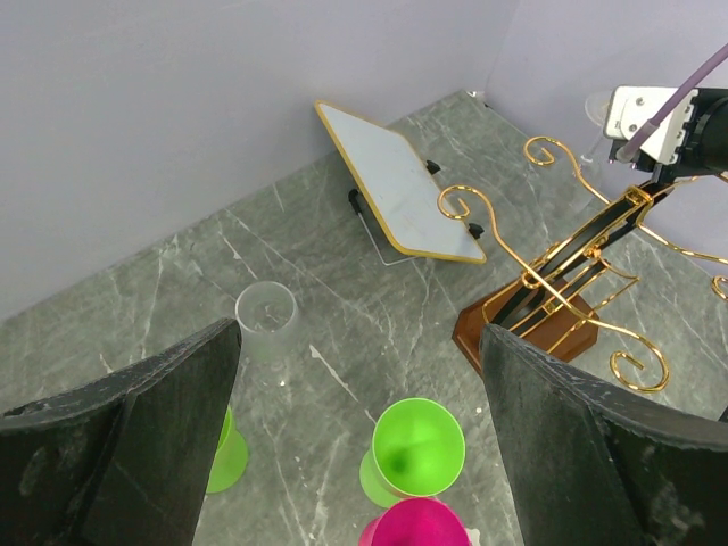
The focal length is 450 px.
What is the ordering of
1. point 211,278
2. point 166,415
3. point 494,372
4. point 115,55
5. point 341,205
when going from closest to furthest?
1. point 166,415
2. point 494,372
3. point 115,55
4. point 211,278
5. point 341,205

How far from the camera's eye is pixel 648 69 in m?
0.695

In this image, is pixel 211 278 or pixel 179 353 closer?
pixel 179 353

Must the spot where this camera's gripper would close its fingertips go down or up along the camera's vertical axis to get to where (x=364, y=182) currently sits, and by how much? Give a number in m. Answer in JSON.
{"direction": "up", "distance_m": 0.141}

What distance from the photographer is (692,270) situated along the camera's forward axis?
29.17 inches

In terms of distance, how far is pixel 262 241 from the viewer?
68.4cm

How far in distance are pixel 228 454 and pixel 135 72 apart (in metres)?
0.415

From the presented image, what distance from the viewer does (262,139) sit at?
0.660 m

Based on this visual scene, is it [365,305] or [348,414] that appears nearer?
[348,414]

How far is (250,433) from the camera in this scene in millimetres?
536

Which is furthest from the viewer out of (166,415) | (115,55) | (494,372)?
(115,55)

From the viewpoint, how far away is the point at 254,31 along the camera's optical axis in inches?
20.64

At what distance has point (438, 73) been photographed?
0.835m

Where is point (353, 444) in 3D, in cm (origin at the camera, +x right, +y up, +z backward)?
(-1.2, -20.5, -54.2)

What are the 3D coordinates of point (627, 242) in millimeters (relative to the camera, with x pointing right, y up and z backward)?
(454, 57, -759)

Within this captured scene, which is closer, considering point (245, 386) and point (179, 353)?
point (179, 353)

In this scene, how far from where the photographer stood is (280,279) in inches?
25.69

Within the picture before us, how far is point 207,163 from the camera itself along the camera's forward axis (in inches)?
24.55

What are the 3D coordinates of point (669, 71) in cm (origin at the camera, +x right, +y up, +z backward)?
(47.0, 31.4, -67.4)

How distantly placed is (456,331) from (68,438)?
590 millimetres

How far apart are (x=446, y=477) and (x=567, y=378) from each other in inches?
13.19

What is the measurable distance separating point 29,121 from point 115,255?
0.764ft

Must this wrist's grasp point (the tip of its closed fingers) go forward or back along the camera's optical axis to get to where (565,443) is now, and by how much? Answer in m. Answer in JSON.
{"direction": "back", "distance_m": 0.062}

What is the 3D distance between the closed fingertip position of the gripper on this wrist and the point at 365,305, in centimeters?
49.5

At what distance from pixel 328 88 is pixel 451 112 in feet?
1.053

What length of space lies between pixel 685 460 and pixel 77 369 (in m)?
0.647

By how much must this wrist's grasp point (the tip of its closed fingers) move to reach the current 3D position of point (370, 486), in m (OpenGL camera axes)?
(0.007, -0.225, -0.365)
